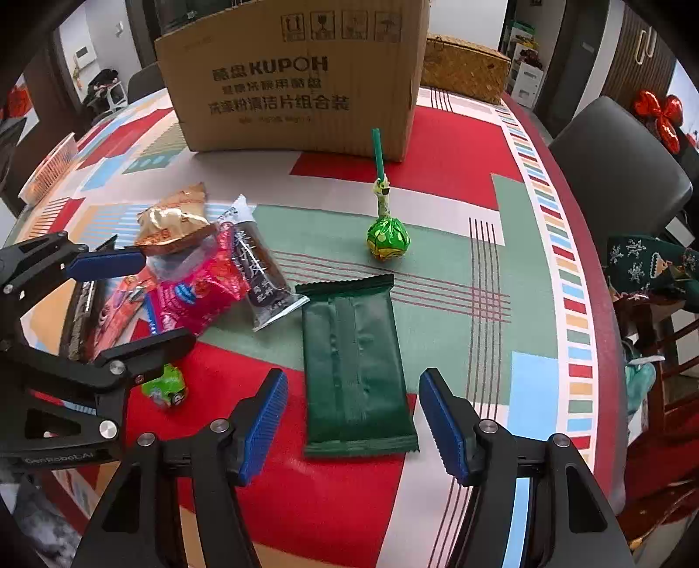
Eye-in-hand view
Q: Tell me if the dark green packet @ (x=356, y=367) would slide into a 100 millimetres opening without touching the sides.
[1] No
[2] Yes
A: 2
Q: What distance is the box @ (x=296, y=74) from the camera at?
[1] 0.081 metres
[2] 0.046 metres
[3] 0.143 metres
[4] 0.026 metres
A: 3
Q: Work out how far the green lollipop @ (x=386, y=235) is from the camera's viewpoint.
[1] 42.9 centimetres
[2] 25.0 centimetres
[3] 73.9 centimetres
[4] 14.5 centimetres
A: 4
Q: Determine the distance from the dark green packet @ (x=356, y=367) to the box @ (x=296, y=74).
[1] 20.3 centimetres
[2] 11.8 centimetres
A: 1
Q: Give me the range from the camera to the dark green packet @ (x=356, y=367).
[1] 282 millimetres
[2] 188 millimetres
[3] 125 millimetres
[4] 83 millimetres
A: 3
